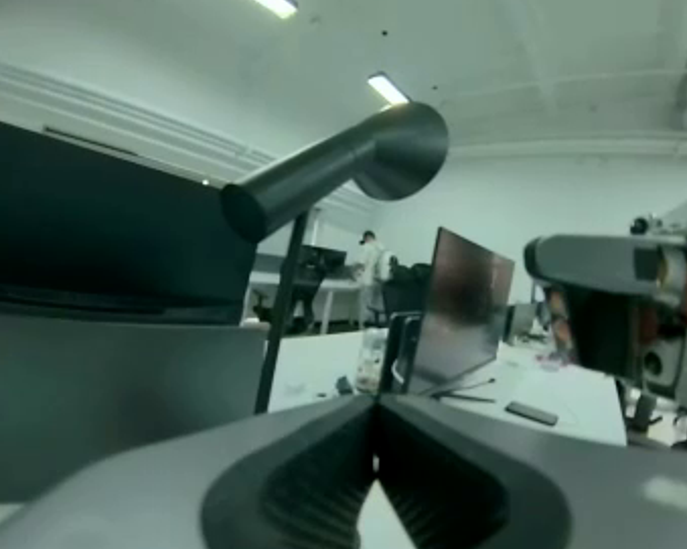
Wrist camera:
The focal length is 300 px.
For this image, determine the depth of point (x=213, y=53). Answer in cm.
280.5 cm
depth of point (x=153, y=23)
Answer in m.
2.260 m
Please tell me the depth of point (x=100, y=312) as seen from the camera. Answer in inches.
17.5 in
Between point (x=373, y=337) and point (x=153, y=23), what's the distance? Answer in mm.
3654 mm
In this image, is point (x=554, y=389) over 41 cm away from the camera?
yes
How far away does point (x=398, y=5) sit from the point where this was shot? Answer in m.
2.194 m
